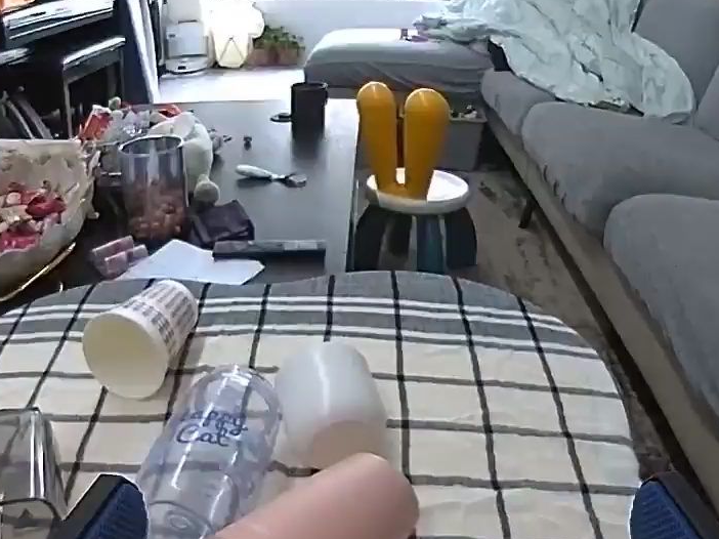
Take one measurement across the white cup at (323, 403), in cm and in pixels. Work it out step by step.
Actual span ≈ 6.9 cm
Endpoints: (278, 409), (381, 397)
Span in the image = √((381 − 278)² + (409 − 397)²) = 104 px
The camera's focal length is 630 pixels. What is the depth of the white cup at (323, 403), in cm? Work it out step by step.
Distance from the camera = focal length × actual span / span in the image = 630 × 6.9 / 104 = 41.8 cm
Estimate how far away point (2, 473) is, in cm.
32.1
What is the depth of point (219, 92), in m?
3.79
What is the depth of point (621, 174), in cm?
129.9
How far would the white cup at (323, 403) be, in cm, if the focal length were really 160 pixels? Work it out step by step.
Distance from the camera = focal length × actual span / span in the image = 160 × 6.9 / 104 = 10.6 cm
